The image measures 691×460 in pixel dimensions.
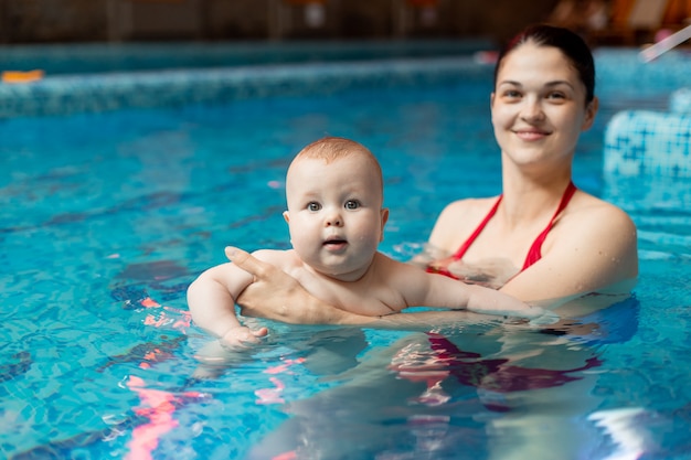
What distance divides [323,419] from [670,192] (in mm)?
3842

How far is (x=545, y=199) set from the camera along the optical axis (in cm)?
319

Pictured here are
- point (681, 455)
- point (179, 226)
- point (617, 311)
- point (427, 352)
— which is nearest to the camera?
point (681, 455)

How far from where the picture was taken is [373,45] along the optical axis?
19.7 m

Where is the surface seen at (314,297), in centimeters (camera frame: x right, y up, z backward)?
(-9, -19, -255)

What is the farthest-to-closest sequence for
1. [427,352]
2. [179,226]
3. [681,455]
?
[179,226] → [427,352] → [681,455]

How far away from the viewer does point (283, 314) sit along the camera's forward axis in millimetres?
2562

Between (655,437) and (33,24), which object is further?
(33,24)

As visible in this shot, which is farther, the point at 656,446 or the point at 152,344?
the point at 152,344

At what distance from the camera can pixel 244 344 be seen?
234 centimetres

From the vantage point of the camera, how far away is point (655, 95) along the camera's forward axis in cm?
1169

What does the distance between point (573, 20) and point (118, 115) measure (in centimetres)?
1219

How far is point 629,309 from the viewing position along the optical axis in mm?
3068

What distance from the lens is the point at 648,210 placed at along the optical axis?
4941 mm

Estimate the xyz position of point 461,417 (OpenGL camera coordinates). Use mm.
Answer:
(282, -455, -2199)

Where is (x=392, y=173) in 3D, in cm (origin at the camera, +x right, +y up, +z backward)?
(32, 39, -625)

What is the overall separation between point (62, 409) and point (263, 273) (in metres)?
0.62

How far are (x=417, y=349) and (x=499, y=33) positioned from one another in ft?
75.3

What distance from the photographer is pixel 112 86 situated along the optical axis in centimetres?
914

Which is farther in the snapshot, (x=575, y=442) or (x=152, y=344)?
(x=152, y=344)

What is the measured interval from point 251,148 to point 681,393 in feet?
17.8

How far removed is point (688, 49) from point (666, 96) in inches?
182

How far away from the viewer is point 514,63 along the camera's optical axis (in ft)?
10.0
